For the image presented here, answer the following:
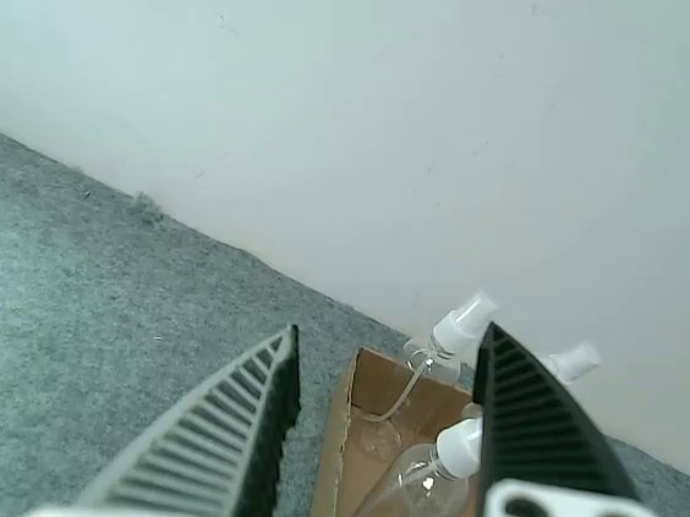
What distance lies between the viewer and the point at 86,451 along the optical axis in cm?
28.3

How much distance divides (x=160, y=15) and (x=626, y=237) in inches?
16.66

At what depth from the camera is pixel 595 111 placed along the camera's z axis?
16.11 inches

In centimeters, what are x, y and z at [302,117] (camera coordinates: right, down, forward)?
(-3.6, -11.9, 46.9)

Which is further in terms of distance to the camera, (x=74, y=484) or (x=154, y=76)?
(x=154, y=76)

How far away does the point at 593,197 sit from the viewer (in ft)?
1.45

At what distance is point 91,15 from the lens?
472 millimetres

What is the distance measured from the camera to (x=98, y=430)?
29.4cm

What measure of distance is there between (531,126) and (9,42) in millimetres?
462

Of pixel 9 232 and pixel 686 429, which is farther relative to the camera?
pixel 686 429

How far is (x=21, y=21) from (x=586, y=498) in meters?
0.58

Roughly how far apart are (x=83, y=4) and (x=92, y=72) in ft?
0.18

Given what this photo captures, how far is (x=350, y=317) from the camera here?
47.2cm

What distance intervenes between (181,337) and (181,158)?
0.22 metres

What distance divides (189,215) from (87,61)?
0.16 metres

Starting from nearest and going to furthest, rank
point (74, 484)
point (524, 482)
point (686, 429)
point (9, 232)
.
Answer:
1. point (524, 482)
2. point (74, 484)
3. point (9, 232)
4. point (686, 429)

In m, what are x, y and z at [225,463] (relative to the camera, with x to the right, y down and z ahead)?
(-0.018, 0.032, 0.085)

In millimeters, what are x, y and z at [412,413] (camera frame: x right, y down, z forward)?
(49, 113, 399)

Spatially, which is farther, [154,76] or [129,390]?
[154,76]

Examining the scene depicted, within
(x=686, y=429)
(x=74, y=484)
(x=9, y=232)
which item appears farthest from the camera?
(x=686, y=429)

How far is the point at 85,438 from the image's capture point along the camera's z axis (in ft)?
0.94

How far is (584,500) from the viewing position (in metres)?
0.07

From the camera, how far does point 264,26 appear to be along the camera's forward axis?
1.436 ft
